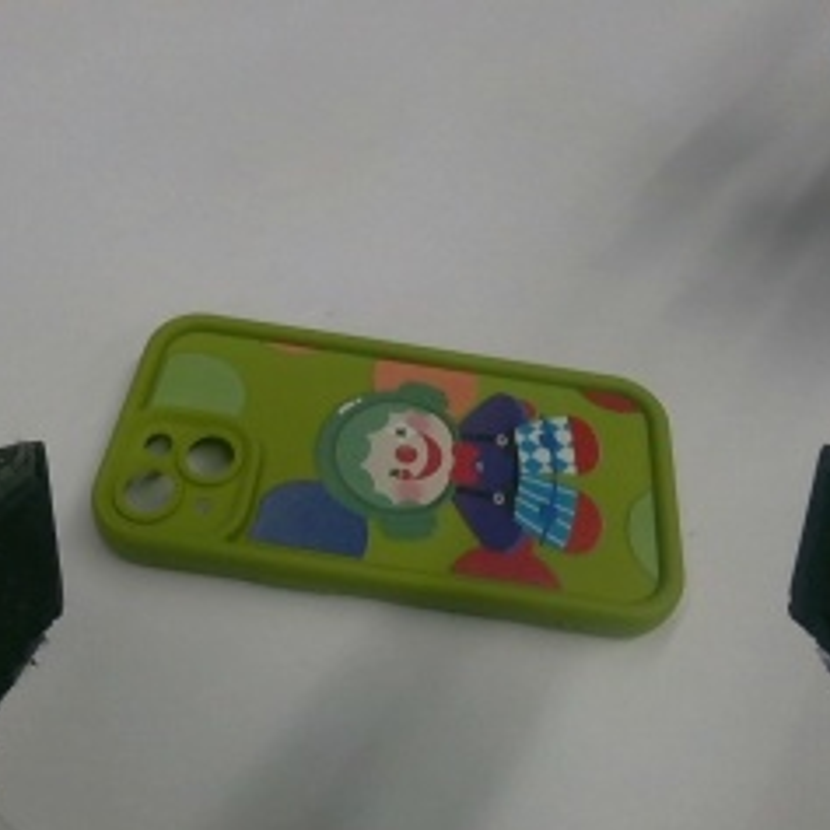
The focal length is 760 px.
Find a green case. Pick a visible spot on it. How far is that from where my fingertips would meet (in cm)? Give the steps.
Where the fingertips would meet: at (421, 470), depth ~ 11.4 cm
Green case: at (404, 474), depth ~ 20.2 cm
Forward = object depth - fingertip depth = 20.2 - 11.4 = 8.8 cm
Right of the fingertips ~ 0.3 cm
Down from the fingertips ~ 0.7 cm
Distance = sqrt(forward**2 + right**2 + down**2) = sqrt(8.8**2 + 0.3**2 + 0.7**2) = 8.8 cm
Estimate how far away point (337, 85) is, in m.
0.315
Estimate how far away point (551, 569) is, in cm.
19.0
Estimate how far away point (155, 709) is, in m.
0.176
